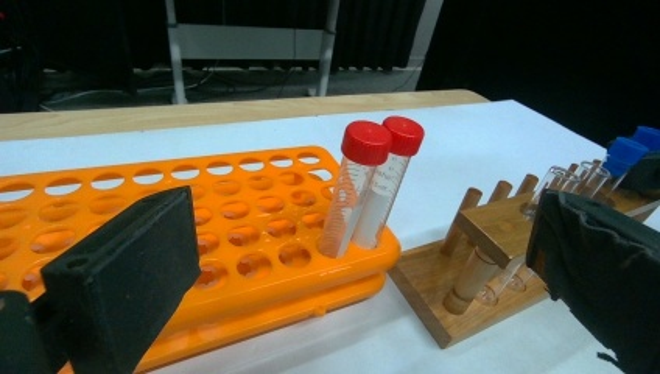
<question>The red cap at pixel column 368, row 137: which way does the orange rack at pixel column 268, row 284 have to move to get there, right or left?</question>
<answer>Right.</answer>
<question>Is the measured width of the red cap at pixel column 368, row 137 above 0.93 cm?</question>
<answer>Yep.</answer>
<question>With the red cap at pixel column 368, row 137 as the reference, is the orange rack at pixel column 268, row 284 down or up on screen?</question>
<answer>Down.</answer>
